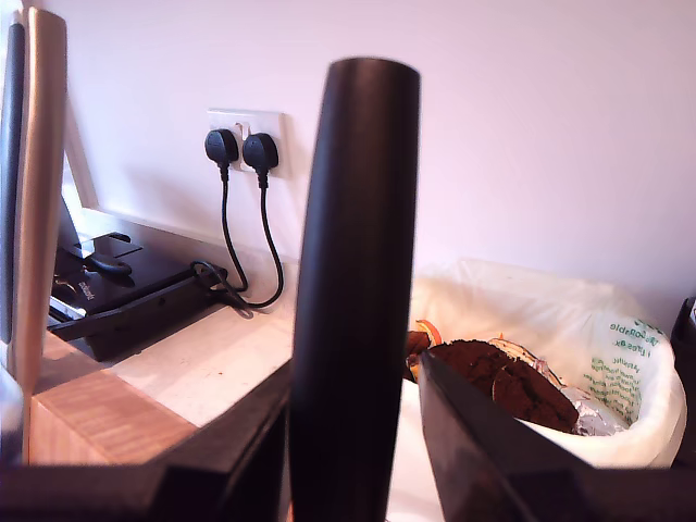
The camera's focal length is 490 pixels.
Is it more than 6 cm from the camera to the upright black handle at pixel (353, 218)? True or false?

true

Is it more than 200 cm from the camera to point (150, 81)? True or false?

false

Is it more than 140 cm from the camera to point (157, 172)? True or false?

false

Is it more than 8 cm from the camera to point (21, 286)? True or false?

true

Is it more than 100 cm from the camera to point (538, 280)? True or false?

false

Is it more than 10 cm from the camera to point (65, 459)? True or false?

true

